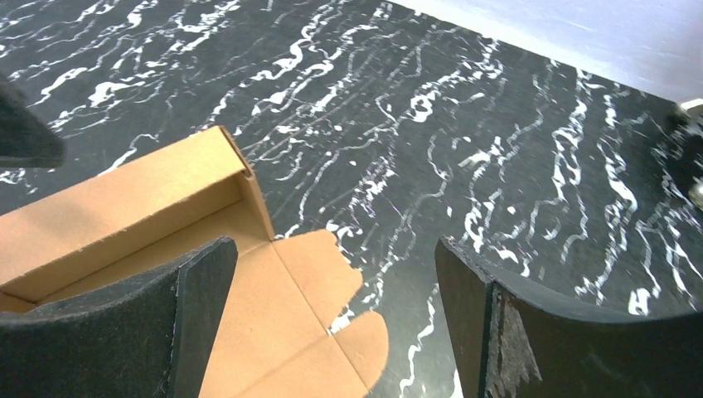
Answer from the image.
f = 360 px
How far should I advance the hand so its fingertips are level with the cardboard at 118,224?

39mm

How far across, left or right, is the cardboard at 118,224 from the jaws?

124mm left

